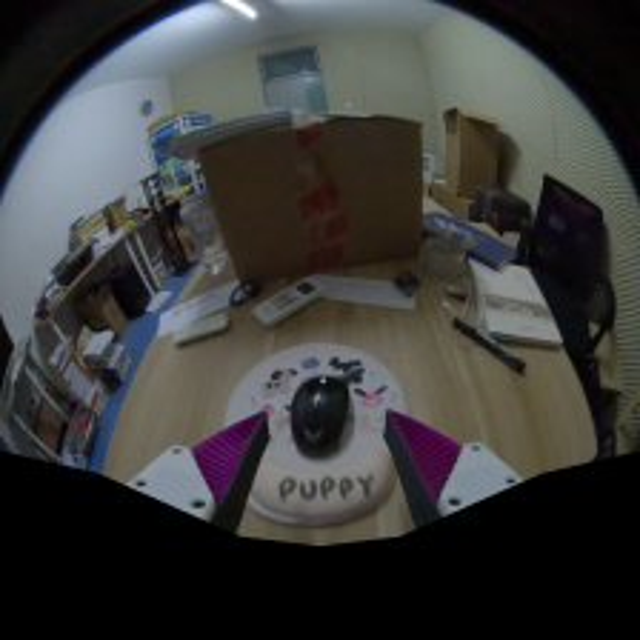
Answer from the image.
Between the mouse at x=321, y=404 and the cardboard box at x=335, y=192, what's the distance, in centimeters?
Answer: A straight line from the mouse at x=321, y=404 to the cardboard box at x=335, y=192 would be 36.0 cm long.
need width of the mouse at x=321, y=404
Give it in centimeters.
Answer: The breadth of the mouse at x=321, y=404 is about 5.9 cm.
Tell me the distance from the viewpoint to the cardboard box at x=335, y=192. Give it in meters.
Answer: The cardboard box at x=335, y=192 lies at roughly 0.416 m from the camera.
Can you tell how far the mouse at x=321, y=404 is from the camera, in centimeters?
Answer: Seen from the camera, the mouse at x=321, y=404 lies at a depth of 25.9 cm.
